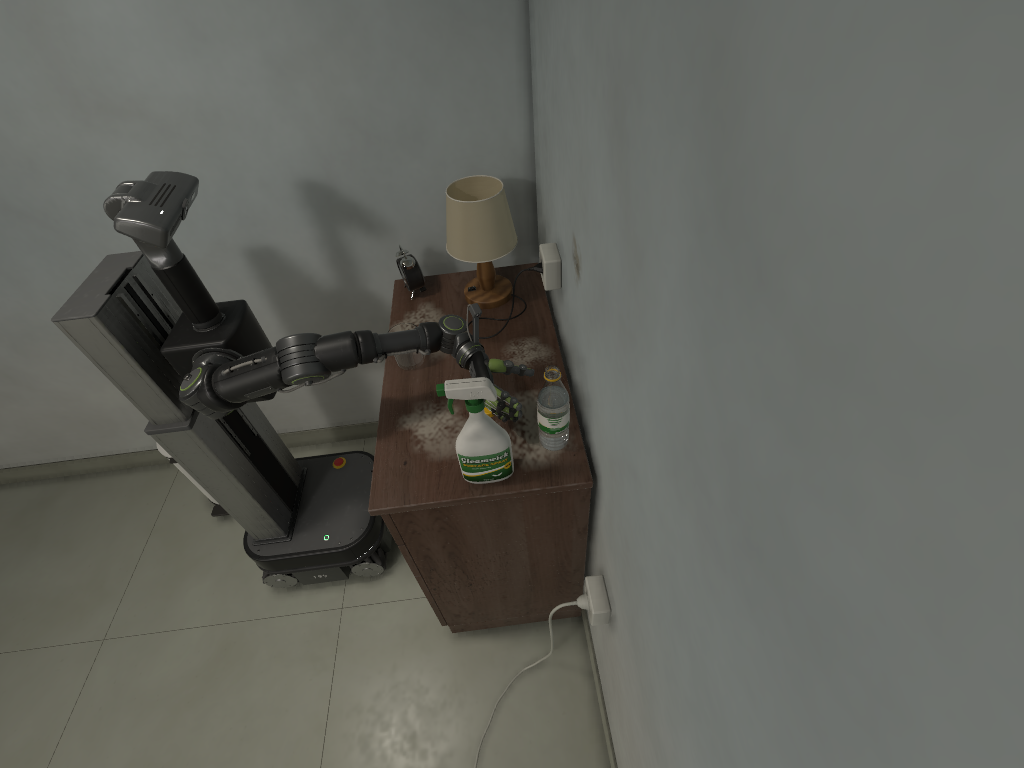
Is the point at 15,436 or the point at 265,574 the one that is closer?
the point at 265,574

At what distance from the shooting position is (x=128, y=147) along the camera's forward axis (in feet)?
4.04

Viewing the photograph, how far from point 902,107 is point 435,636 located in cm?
169.8

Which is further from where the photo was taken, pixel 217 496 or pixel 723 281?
pixel 217 496

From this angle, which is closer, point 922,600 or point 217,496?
point 922,600

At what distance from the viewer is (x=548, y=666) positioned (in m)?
1.48

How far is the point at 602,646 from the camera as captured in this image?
48.38 inches

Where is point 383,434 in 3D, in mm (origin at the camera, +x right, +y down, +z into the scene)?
(-288, 113, 1091)

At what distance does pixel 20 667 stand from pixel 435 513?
1688mm

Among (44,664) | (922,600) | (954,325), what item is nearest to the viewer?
(954,325)

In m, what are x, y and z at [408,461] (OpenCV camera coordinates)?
(-0.220, 0.165, 1.036)

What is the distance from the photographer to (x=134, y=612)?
1.69 m

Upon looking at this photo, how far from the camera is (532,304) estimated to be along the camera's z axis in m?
1.37

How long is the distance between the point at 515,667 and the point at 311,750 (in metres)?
0.61

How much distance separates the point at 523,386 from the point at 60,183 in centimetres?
132.6

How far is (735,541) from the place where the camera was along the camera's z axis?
14.81 inches

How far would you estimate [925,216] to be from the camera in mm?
180

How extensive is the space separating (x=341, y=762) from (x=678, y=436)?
147.6 cm

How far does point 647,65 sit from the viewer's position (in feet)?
1.42

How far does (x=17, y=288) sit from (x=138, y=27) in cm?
93.4

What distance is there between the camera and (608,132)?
0.59m

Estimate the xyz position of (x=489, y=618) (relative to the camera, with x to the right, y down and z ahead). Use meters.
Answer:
(-0.069, 0.721, 1.500)

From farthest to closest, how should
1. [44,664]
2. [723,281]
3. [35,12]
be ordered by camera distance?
1. [44,664]
2. [35,12]
3. [723,281]
